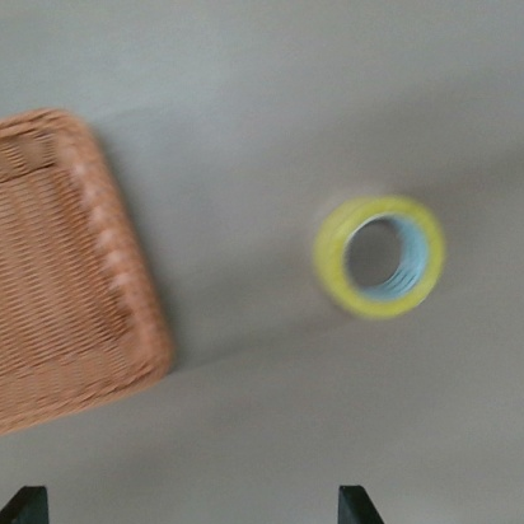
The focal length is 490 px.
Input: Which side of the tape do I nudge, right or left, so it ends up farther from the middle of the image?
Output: left
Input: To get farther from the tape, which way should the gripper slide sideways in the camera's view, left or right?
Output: left
